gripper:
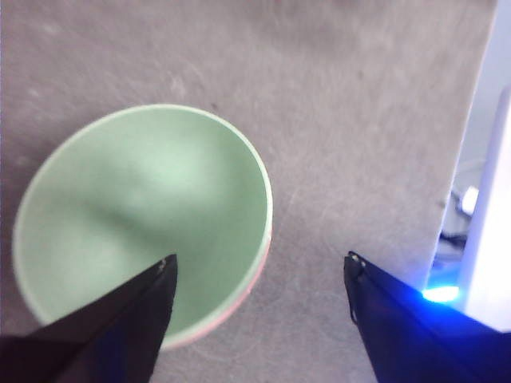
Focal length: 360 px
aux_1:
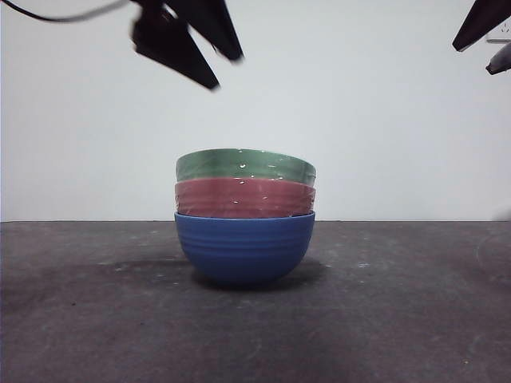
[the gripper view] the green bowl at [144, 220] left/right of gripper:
left
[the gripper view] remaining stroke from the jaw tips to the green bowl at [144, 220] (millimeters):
147
